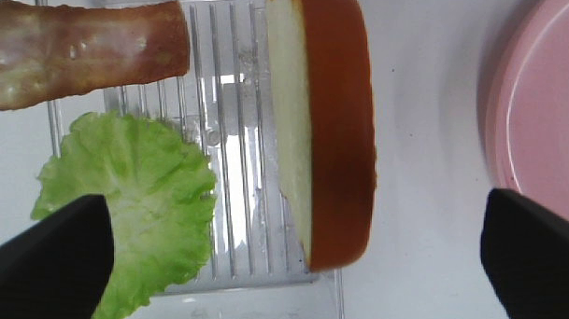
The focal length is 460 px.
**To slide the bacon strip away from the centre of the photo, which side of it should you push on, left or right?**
right

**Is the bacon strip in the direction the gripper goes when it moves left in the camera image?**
yes

